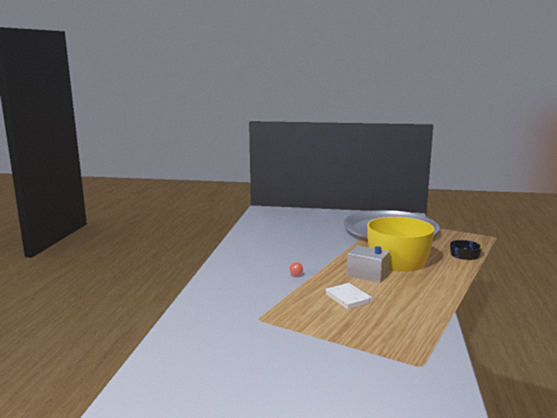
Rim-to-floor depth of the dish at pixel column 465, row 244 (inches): 0.7
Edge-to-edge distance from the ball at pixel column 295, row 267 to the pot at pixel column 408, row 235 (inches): 6.2
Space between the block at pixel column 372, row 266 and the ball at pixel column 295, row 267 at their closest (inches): 3.5
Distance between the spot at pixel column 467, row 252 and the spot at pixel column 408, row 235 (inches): 5.1
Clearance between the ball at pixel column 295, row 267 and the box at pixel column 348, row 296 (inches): 3.4
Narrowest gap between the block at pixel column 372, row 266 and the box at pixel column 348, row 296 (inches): 2.0
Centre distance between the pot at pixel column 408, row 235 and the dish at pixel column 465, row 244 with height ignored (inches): 6.3
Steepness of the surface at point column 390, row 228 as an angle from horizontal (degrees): 84
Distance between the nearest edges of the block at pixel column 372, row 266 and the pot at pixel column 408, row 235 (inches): 0.2
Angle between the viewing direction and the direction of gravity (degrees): 73
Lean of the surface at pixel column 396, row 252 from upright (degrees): 7
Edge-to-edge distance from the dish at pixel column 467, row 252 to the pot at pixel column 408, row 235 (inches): 2.5
